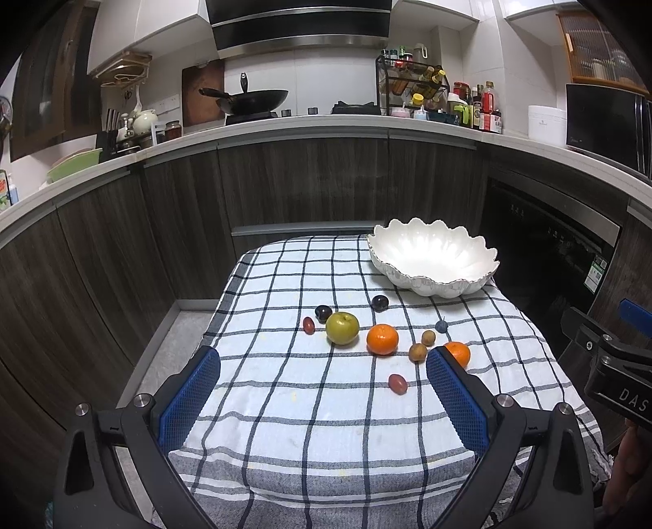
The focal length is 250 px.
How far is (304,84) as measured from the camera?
104.4cm

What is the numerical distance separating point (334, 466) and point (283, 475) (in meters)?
0.054

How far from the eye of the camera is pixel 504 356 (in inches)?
11.66

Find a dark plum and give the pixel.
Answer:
(323, 313)

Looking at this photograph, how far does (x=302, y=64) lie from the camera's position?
0.974 m

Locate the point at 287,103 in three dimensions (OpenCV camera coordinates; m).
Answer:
(-0.192, -0.941, 1.105)

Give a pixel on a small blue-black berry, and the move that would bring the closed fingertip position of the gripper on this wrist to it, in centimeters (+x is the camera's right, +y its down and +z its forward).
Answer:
(441, 326), offset (18.9, 4.4, 23.2)

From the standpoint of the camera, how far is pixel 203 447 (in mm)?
211

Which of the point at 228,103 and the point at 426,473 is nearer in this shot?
the point at 426,473

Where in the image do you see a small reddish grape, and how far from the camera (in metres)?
(397, 383), 0.279 metres

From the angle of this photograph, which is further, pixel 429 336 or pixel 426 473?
pixel 429 336

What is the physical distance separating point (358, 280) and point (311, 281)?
9.4cm

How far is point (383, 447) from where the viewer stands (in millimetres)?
219

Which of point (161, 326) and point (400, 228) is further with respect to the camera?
point (161, 326)

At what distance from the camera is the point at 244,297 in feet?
1.505

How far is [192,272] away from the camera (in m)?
1.020

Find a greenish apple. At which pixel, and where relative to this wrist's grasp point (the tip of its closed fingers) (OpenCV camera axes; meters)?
(342, 328), offset (0.028, 0.036, 0.208)

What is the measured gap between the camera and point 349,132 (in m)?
0.727

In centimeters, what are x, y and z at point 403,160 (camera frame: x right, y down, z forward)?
(28.2, -40.9, 77.7)

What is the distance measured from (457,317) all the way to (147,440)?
0.444 metres

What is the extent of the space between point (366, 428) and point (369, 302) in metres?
0.237
